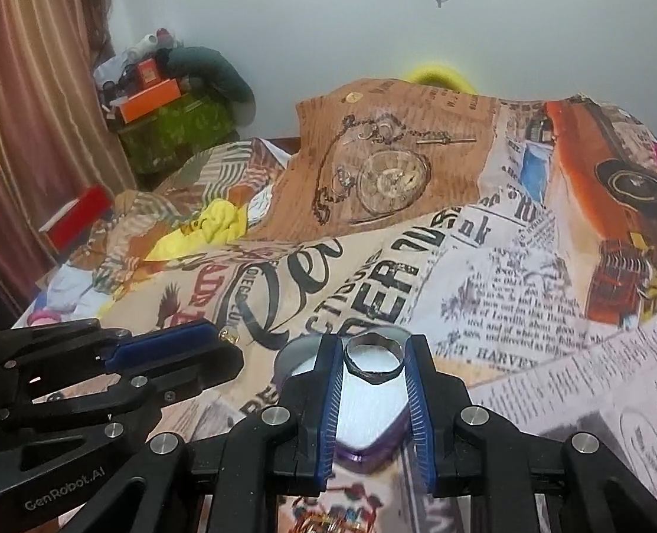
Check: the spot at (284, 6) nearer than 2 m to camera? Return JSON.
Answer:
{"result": true}
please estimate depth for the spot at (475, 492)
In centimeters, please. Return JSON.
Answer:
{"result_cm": 6.1}
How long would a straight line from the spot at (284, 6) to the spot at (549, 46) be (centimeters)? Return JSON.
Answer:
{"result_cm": 108.1}
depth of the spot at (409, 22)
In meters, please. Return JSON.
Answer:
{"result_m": 1.131}
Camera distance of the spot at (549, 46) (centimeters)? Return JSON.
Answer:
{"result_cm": 95.8}
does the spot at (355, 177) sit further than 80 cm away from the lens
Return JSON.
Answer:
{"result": false}
